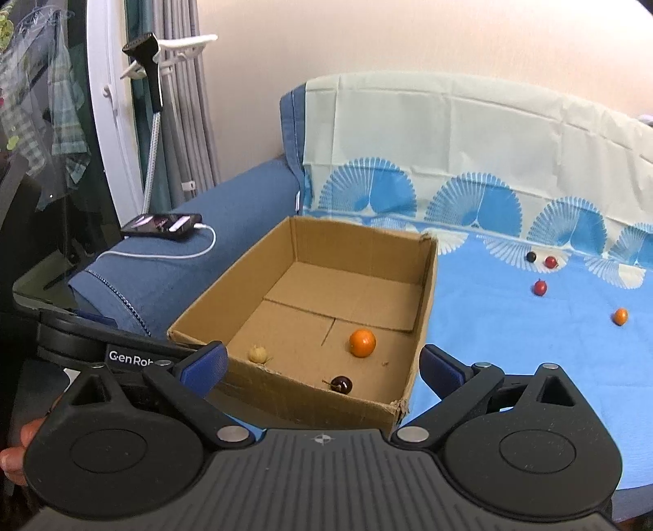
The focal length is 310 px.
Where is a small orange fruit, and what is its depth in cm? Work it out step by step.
Position in the image: (361, 342)
Opposite edges: (362, 329), (362, 357)
Span in the image = 357 - 329 = 28 px
True span ~ 4.0 cm
Distance = focal length * true span / span in the image = 310 * 4.0 / 28 = 44.3 cm
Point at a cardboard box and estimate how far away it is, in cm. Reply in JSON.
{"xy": [316, 281], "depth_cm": 57.7}
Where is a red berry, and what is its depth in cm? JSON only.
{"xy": [540, 286], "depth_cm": 52.4}
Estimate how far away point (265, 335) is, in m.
0.467
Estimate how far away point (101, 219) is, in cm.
130.0
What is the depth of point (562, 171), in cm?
59.3
